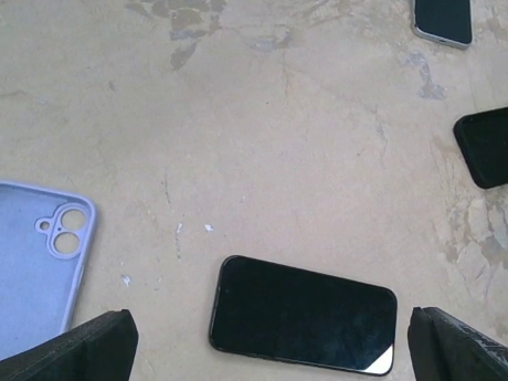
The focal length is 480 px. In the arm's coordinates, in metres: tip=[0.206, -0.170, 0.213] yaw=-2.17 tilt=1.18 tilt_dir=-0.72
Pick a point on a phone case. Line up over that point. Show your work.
Phone case: pixel (3, 310)
Spot straight below the gripper: (201, 365)
Offset right in the image ≈ -0.128 m
Offset up in the image ≈ 0.029 m
Image right, in the arm's axes = (cos(yaw), sin(yaw)) = (cos(-2.17), sin(-2.17)) = (-0.564, -0.826)
Image up, in the arm's axes = (-sin(yaw), cos(yaw)) = (0.826, -0.564)
Move = offset right * image right + offset up * image up = -0.128 * (-0.564, -0.826) + 0.029 * (0.826, -0.564) = (0.096, 0.089) m
Goal = tip + move = (0.206, -0.170) + (0.096, 0.089) = (0.302, -0.081) m
Distance to move = sqrt(0.096^2 + 0.089^2) = 0.131 m
Lined up to begin with (within 0.02 m)? 0.131 >= 0.02, so no
